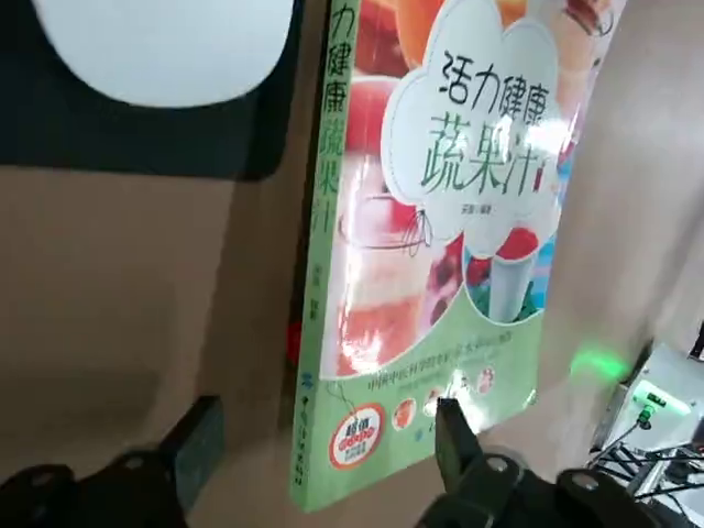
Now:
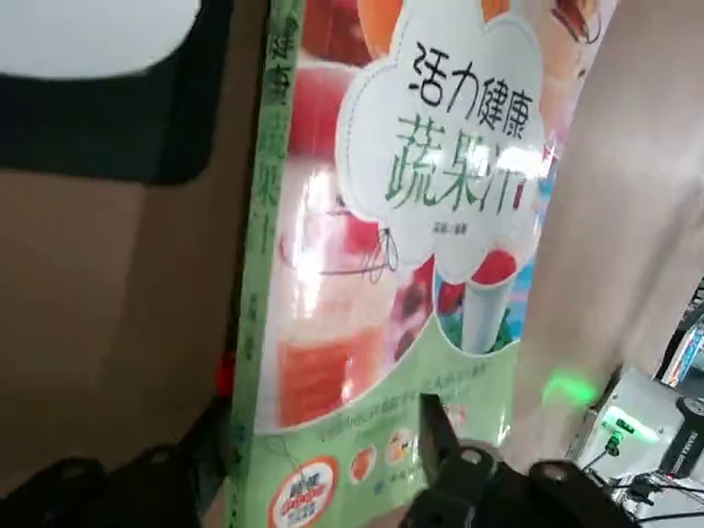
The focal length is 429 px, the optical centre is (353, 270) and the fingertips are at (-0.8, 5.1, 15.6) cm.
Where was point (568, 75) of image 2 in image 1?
[583, 66]
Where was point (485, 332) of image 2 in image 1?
[511, 303]
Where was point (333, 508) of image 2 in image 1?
[381, 449]
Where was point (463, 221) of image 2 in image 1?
[488, 203]
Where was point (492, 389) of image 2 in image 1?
[518, 356]
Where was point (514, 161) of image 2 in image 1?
[533, 147]
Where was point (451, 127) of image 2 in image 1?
[476, 121]
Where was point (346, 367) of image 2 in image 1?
[390, 328]
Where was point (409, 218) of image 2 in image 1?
[441, 201]
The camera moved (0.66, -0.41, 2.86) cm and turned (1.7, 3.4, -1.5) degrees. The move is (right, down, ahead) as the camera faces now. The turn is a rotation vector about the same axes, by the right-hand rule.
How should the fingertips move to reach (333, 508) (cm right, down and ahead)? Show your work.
In image 1: (381, 449)
Lens distortion: small
With the camera's turn undone = (381, 449) rotated by (-1.7, -3.4, 1.5) degrees = (351, 464)
Shift in y = 464 - 508 = -44 px
Pixels from centre = 464 - 270 = 194 px
Depth = (focal length * move down - pixels from centre * move ahead) / shift = (429 * (-0.41) - 194 * 2.86) / (-44) = (-175.89 - 554.84) / (-44) = -730.73 / (-44) = 16.6 cm
Right of the camera = (x - centre x) * depth / focal length = (333 - 353) * 16.6 / 429 = -0.8 cm
Down from the camera = (y - centre y) * depth / focal length = (508 - 270) * 16.6 / 429 = 9.2 cm
From the fingertips = (right, down, depth) - fingertips = (-0.8, 9.2, 16.6) - (-0.8, 5.1, 15.6) = (0.0, 4.1, 1.0) cm
Would the fingertips close on that exact spot? no
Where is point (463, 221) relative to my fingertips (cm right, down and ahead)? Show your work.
In image 1: (488, 203)
Lens distortion: small
With the camera's turn undone = (488, 203) rotated by (-1.7, -3.4, 1.5) degrees = (462, 220)
Shift in x = 462 - 463 = -1 px, too small to triangulate
Depth by eye ~ 17.4 cm
Right of the camera = (x - centre x) * depth / focal length = (463 - 353) * 17.4 / 429 = 4.5 cm
Down from the camera = (y - centre y) * depth / focal length = (221 - 270) * 17.4 / 429 = -2.0 cm
From the fingertips = (right, down, depth) - fingertips = (4.5, -2.0, 17.4) - (-0.8, 5.1, 15.6) = (5.3, -7.1, 1.8) cm
Would the fingertips close on that exact spot? no
